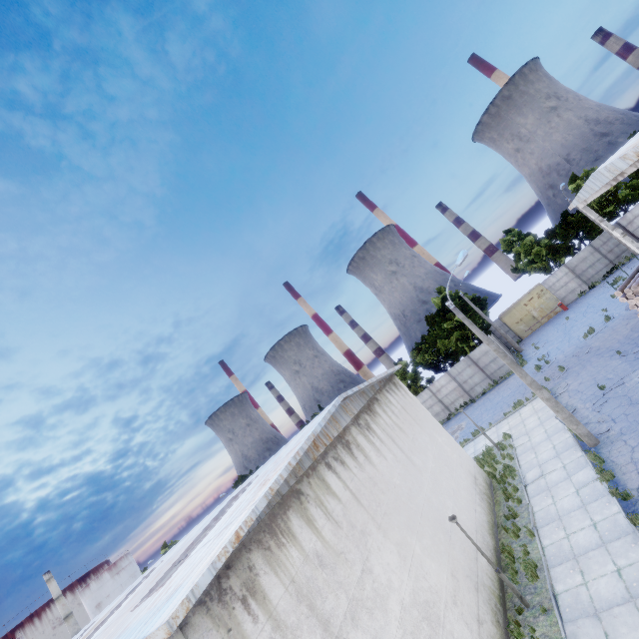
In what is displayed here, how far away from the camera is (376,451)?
12.5 m

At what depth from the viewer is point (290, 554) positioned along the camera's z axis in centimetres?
726

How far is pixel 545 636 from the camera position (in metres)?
9.28

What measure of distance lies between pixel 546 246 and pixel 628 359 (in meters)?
31.0

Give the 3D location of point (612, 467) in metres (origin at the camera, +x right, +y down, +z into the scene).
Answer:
(11.52, 5.83, 12.56)

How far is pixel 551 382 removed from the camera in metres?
22.9

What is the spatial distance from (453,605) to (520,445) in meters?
12.5

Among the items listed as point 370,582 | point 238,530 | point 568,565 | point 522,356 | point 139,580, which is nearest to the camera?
point 238,530

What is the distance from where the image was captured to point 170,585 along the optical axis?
23.4ft

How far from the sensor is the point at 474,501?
14.9m

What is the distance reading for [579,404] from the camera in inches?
706

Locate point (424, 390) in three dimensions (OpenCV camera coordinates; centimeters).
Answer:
(1170, 793, 3550)

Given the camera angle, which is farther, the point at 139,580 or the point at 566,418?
the point at 139,580

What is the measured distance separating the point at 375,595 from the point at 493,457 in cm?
1451

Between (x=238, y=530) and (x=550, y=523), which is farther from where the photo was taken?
(x=550, y=523)

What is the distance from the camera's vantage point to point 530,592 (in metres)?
10.8

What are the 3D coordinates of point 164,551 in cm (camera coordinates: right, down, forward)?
(-2944, 4403, 6059)

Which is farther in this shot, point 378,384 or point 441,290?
point 441,290

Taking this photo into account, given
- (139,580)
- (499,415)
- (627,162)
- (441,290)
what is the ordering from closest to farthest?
(627,162) < (139,580) < (499,415) < (441,290)

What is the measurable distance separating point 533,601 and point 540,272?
4470 cm

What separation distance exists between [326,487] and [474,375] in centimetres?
2879

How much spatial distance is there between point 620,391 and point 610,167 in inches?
469

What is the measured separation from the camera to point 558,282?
3647 cm
